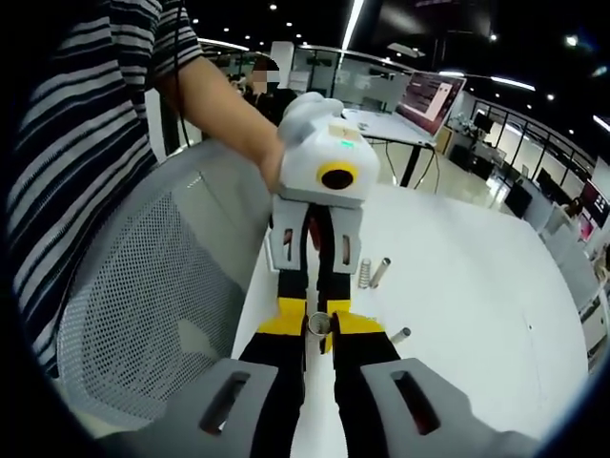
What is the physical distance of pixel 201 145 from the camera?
0.789ft

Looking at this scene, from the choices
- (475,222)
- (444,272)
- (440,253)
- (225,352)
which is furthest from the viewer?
(475,222)

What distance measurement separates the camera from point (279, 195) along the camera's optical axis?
0.165 m

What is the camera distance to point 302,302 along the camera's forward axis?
5.82 inches

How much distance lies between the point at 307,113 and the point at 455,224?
1.692 feet

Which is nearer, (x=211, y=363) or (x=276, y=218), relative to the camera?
(x=276, y=218)

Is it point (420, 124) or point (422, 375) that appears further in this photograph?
point (420, 124)

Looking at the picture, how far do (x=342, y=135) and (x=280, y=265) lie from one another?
10.6 centimetres

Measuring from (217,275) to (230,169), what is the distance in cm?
17.1

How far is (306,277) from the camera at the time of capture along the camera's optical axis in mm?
156

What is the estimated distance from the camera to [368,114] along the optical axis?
68.0 cm

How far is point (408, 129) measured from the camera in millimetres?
570

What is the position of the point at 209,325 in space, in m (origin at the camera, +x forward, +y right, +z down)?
(0.219, -0.136, 0.130)

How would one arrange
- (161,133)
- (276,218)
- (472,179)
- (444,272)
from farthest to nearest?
(472,179) > (161,133) > (444,272) > (276,218)

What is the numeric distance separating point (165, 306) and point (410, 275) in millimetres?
363

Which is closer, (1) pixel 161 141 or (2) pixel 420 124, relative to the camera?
(2) pixel 420 124

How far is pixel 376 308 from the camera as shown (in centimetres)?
25.9

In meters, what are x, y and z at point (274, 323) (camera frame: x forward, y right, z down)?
(0.092, -0.019, 0.049)

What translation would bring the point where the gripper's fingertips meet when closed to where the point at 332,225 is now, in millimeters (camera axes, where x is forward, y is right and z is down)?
(48, 13, -63)

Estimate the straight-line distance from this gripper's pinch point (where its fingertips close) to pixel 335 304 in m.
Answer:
0.032

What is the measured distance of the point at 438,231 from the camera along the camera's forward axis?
420mm

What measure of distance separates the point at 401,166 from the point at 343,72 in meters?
3.211

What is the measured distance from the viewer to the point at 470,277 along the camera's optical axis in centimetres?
31.4

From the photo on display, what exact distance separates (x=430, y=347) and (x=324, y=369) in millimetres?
152

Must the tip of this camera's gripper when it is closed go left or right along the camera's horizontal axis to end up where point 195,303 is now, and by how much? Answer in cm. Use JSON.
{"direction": "left", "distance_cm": 15.3}

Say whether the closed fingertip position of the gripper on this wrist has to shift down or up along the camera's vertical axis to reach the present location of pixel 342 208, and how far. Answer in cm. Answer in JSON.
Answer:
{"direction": "up", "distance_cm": 7.8}

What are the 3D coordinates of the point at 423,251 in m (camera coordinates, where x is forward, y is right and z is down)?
(0.361, 0.223, 0.049)
